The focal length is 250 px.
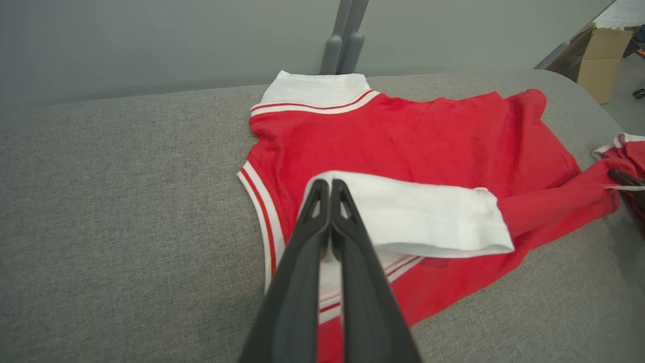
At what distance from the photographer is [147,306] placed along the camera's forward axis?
0.141 meters

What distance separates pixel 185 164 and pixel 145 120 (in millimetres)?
56

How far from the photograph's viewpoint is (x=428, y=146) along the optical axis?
23.7cm

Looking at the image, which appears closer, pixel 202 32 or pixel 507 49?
pixel 202 32

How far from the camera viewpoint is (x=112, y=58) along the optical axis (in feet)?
1.180

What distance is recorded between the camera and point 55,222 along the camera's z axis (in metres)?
0.149

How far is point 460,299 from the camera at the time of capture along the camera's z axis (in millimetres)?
180

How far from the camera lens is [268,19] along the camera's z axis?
0.393 meters

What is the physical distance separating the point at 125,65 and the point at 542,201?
570mm

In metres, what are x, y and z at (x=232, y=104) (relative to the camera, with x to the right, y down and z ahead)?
(-0.081, -0.065, 0.226)

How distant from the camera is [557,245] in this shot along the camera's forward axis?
0.222 m

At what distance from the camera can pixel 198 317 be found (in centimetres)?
14.4

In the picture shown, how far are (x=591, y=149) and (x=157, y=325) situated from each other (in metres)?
0.496

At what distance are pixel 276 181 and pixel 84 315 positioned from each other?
136 millimetres

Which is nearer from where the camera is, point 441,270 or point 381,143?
point 441,270

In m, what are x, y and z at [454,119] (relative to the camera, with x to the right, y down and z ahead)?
(0.143, -0.060, 0.262)

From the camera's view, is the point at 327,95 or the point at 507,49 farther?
the point at 507,49
